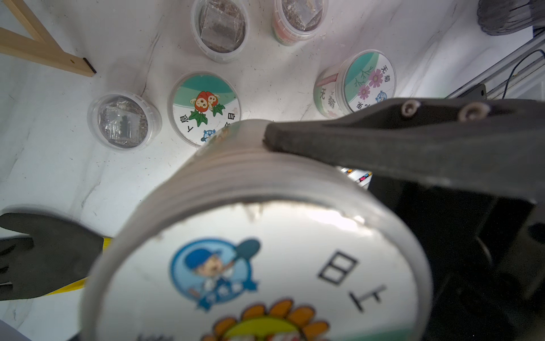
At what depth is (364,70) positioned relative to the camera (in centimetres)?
25.0

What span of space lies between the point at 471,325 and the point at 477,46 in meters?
0.539

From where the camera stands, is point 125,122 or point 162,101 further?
point 162,101

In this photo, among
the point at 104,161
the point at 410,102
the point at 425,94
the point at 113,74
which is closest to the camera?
the point at 410,102

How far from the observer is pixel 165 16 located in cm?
26.4

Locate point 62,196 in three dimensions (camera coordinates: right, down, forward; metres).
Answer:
(-0.311, 0.040, 0.290)

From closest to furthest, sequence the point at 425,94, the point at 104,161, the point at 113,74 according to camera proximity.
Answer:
the point at 113,74
the point at 104,161
the point at 425,94

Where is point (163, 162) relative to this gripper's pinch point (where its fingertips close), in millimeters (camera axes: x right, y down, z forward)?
(-167, -58, 212)

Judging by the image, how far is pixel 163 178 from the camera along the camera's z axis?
1.029 feet

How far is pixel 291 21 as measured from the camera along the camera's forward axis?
9.58 inches

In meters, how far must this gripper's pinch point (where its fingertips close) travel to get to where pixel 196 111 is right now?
0.187

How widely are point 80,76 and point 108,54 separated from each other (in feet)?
0.154

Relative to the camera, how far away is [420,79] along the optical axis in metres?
0.368

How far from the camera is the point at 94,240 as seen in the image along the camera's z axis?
0.995ft

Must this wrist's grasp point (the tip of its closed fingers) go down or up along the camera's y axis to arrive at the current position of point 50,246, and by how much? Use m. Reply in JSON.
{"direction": "down", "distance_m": 0.059}

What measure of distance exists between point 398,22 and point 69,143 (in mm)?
556

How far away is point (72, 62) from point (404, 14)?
502mm

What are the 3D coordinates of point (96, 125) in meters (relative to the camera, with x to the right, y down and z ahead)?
(-0.203, -0.047, 0.226)

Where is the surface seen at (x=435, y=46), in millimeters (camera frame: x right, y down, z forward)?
(315, -213, 358)

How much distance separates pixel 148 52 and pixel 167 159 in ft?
0.474

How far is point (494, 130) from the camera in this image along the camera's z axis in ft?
0.142

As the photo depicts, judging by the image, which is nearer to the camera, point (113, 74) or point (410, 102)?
point (410, 102)

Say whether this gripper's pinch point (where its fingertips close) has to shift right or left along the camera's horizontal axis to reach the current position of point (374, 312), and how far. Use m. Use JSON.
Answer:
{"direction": "right", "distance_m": 0.024}

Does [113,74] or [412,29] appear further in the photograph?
[412,29]

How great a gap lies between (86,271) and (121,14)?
367 millimetres

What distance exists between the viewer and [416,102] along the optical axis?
0.079 metres

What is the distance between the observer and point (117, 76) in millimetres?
269
